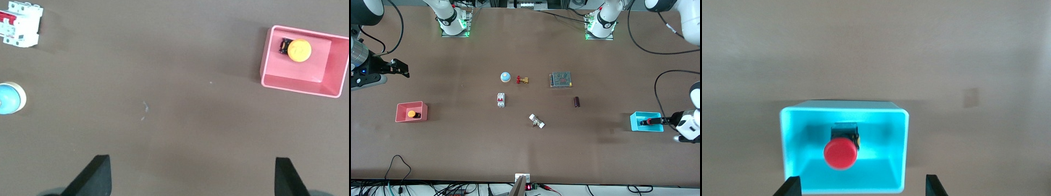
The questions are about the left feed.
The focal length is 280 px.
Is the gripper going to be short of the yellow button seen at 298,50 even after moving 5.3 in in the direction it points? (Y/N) Y.
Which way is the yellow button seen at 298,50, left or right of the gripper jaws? Right.
